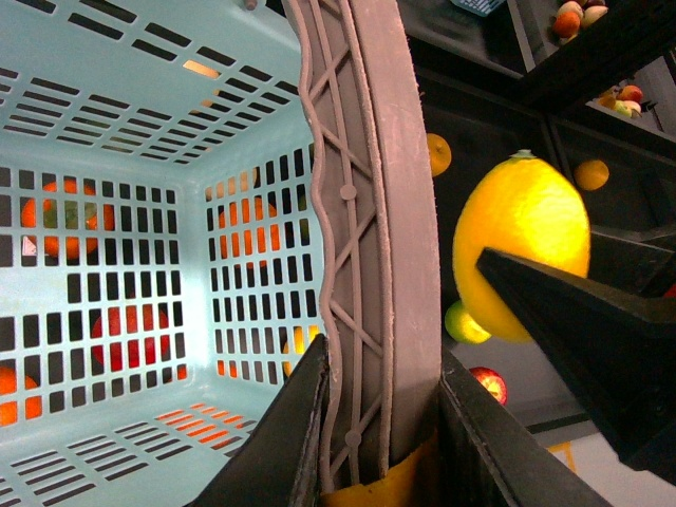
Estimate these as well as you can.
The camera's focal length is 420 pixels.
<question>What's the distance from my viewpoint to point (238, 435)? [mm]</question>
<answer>~273 mm</answer>
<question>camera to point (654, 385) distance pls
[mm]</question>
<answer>~134 mm</answer>
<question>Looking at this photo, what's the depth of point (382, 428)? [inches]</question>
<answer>~3.0 in</answer>
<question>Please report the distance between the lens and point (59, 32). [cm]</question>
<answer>~19.3 cm</answer>
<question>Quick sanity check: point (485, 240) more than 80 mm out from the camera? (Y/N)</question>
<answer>Y</answer>
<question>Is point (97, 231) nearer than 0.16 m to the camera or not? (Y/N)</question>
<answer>N</answer>
